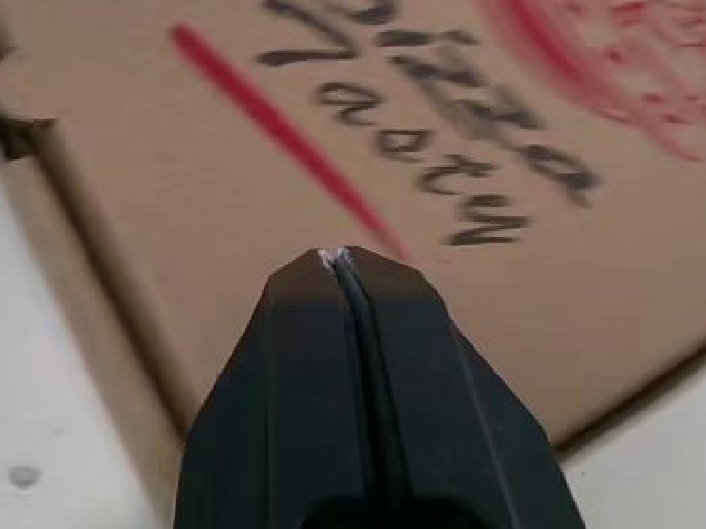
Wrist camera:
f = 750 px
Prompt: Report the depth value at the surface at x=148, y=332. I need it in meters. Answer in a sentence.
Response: The surface at x=148, y=332 has a depth from the camera of 0.100 meters.

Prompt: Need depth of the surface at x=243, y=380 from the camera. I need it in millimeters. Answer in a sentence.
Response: In camera coordinates, the surface at x=243, y=380 has a depth of 69 millimeters.

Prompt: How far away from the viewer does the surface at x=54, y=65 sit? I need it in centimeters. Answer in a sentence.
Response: The surface at x=54, y=65 has a depth from the camera of 11.1 centimeters.

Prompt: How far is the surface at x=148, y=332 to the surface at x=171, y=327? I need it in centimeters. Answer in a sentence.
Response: The distance from the surface at x=148, y=332 to the surface at x=171, y=327 is 0.4 centimeters.

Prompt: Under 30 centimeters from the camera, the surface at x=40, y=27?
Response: Yes

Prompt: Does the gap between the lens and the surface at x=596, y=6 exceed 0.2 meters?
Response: No

